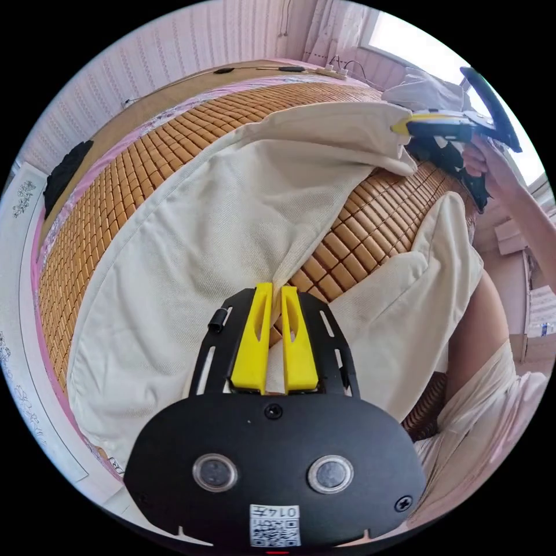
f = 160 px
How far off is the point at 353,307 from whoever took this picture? Estimated at 6.9 inches.
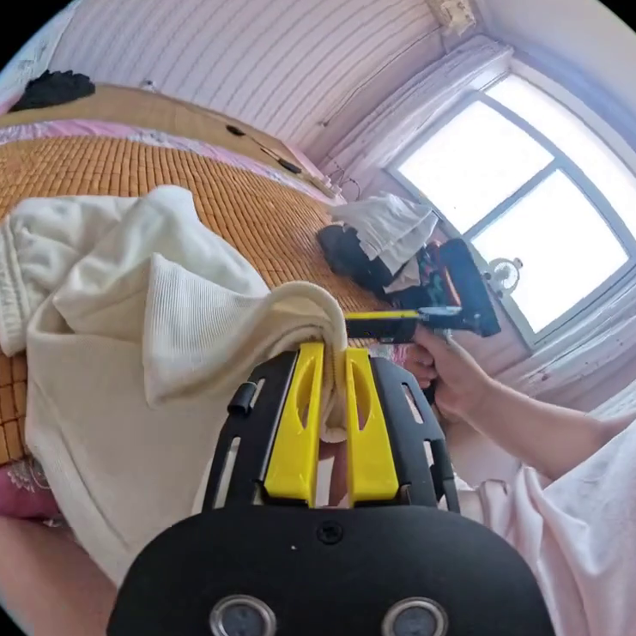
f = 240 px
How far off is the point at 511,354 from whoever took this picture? Estimated at 53.8 inches.
